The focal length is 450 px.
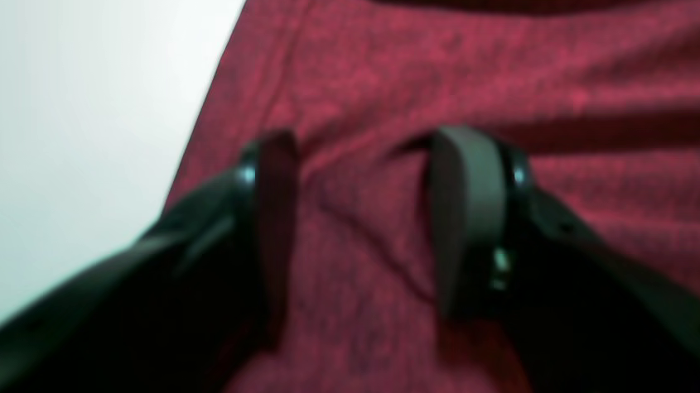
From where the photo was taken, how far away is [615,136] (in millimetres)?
120

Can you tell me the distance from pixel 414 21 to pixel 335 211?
6.3 cm

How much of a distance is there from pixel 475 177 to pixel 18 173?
0.428 feet

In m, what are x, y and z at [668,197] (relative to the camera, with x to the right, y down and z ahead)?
(0.086, 0.000, 0.117)

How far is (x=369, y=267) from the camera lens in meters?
0.119

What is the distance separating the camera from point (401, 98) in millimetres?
127

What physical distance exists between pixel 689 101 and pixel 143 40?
0.522ft

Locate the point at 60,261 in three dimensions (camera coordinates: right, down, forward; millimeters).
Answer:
(-80, 18, 129)

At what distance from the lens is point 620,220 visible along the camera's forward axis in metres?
0.116

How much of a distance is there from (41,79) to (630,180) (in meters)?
0.174

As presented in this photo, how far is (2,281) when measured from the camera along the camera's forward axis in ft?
0.424

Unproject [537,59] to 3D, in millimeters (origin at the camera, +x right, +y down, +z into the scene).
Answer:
(55, -40, 128)

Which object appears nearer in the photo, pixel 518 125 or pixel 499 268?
pixel 499 268

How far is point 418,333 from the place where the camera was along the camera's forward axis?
0.112 meters

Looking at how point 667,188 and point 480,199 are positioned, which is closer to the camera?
point 480,199

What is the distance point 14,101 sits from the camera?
5.45 inches

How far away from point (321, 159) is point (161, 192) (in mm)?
47

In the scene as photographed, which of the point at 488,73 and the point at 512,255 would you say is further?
the point at 488,73

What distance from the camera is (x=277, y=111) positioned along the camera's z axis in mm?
128

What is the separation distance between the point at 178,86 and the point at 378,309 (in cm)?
8.8

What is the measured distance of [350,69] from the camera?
0.427 ft
